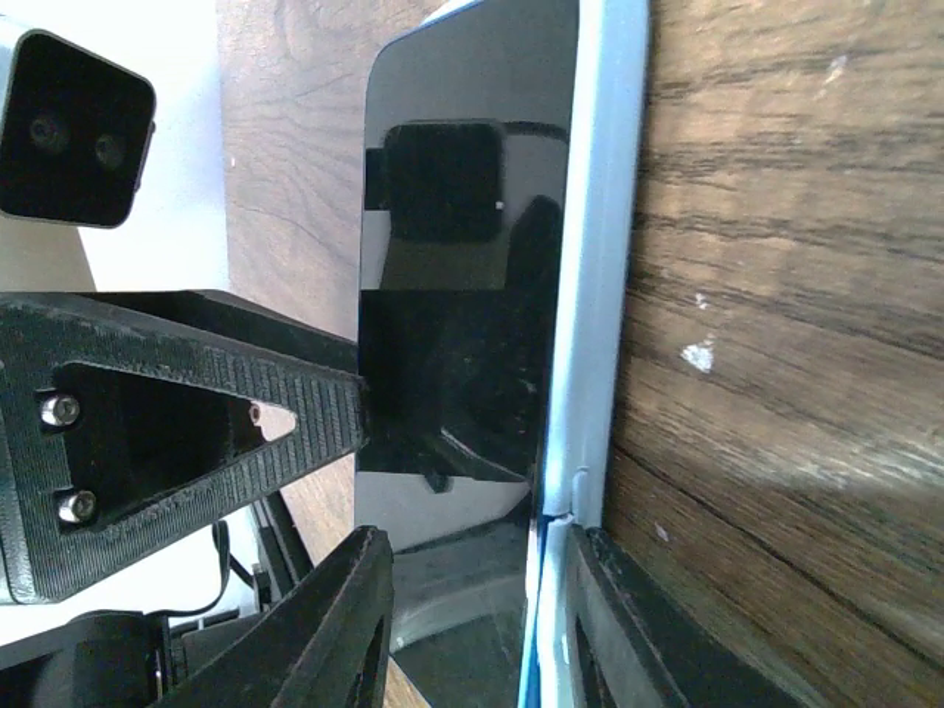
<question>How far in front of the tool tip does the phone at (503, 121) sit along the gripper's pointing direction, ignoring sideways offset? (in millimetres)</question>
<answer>30 mm</answer>
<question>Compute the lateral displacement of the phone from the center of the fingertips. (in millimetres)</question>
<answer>right 4 mm</answer>
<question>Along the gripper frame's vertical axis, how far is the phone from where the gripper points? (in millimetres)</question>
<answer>up 66 mm</answer>
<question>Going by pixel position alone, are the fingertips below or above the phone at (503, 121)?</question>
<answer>below</answer>
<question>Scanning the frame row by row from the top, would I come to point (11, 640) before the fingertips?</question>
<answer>no</answer>
